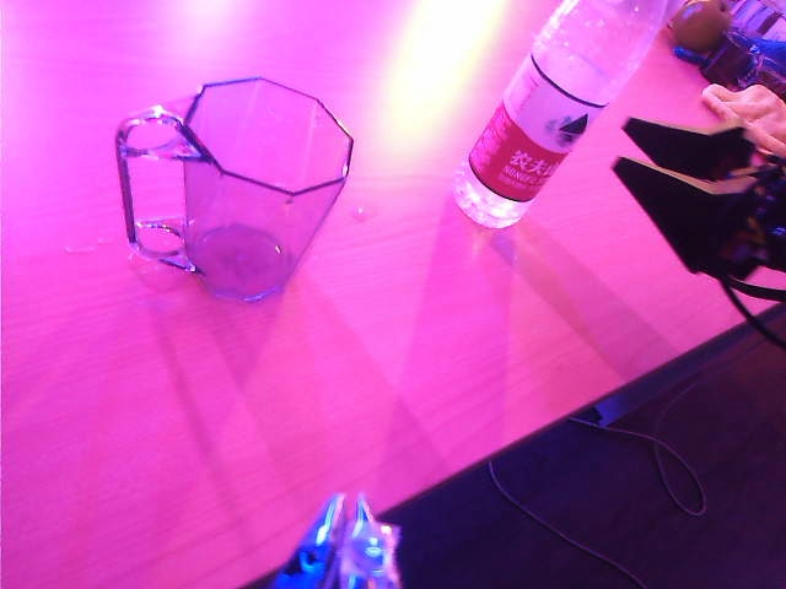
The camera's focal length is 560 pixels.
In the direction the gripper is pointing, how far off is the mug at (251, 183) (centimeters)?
Roughly 17.5 cm.
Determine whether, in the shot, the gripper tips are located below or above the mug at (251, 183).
Below.
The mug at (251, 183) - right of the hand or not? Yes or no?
no
